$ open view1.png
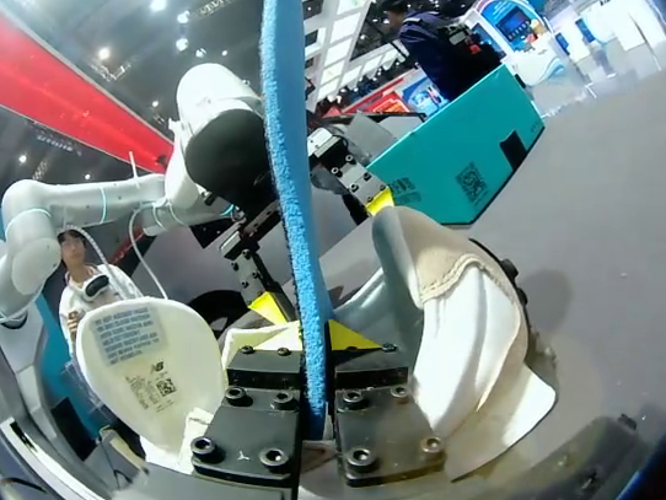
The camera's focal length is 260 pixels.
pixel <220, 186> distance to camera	18cm
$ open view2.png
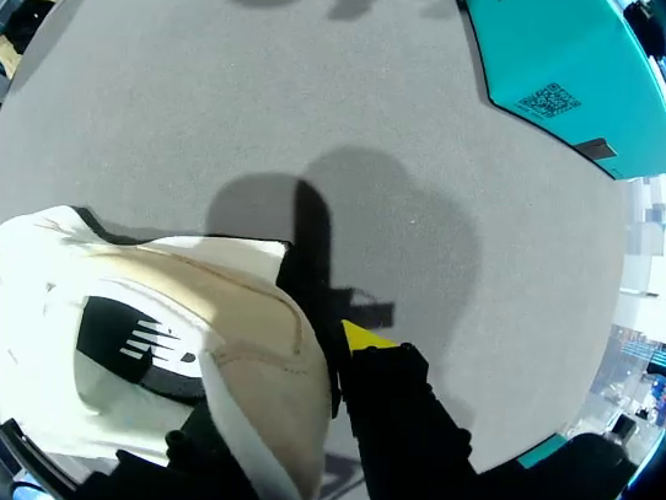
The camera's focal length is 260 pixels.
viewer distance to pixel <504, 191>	16cm
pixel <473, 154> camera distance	16cm
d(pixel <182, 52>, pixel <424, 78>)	18cm
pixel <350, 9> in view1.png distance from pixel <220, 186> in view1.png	761cm
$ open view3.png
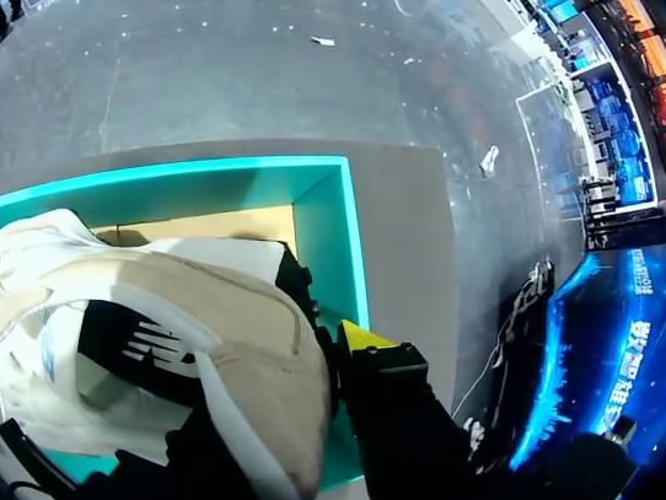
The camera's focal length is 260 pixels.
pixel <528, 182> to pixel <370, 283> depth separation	176cm
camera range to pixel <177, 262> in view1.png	239cm
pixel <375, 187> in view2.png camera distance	15cm
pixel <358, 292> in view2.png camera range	15cm
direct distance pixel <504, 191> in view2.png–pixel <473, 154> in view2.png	4cm
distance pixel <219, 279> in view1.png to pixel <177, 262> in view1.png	50cm
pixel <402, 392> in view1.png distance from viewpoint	7cm
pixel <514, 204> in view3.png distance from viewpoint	191cm
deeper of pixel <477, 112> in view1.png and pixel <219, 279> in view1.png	pixel <219, 279> in view1.png
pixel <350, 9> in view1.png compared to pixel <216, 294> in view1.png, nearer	pixel <216, 294> in view1.png
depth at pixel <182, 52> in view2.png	12cm
